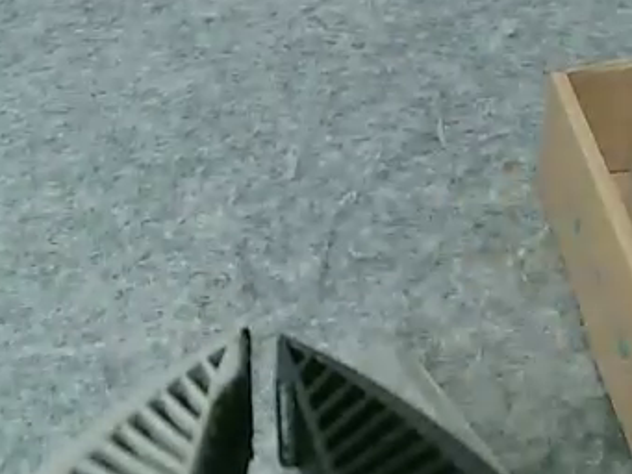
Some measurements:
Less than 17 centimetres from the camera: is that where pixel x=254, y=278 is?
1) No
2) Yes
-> 1) No
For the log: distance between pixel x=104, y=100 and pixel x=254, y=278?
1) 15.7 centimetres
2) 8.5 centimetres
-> 1) 15.7 centimetres
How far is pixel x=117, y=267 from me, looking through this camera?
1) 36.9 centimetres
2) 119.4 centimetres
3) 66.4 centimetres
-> 1) 36.9 centimetres
